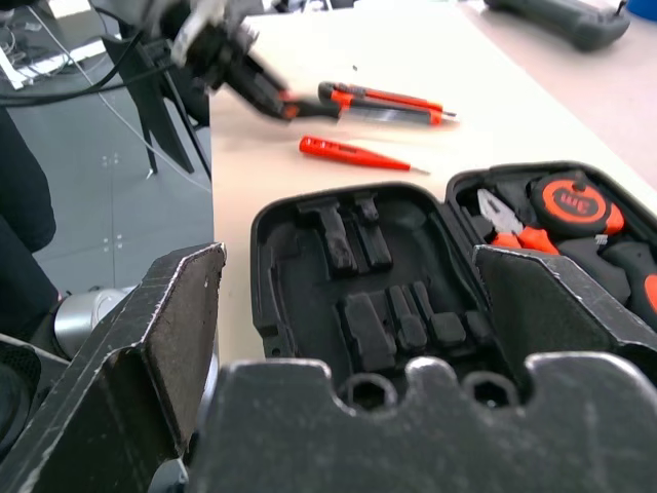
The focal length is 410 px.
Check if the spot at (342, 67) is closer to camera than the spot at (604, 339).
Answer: No
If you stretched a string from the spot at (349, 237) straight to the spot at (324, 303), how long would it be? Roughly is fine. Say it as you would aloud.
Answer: Six centimetres
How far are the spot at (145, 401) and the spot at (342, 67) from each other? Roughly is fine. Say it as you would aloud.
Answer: Fifty-three centimetres
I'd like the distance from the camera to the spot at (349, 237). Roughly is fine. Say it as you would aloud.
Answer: Thirty centimetres
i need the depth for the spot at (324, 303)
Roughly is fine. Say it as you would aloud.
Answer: Twenty-seven centimetres
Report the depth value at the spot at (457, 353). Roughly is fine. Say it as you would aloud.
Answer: Twenty-three centimetres
